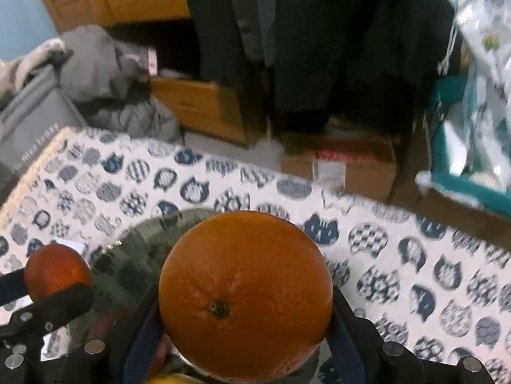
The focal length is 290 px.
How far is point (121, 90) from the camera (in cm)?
68.2
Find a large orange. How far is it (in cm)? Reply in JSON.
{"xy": [244, 286], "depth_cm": 8.5}
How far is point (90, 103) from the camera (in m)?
0.666
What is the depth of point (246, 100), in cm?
72.8
